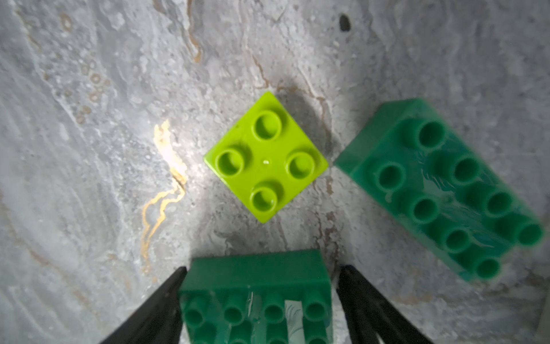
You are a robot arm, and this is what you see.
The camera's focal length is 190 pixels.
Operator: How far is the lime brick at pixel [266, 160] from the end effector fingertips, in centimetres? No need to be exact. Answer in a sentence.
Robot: The lime brick at pixel [266, 160] sits 6 centimetres from the gripper's fingertips.
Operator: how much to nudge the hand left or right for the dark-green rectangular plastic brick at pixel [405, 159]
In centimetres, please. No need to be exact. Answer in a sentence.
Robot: The side-to-side move that centers the gripper on the dark-green rectangular plastic brick at pixel [405, 159] is 4 centimetres to the right.
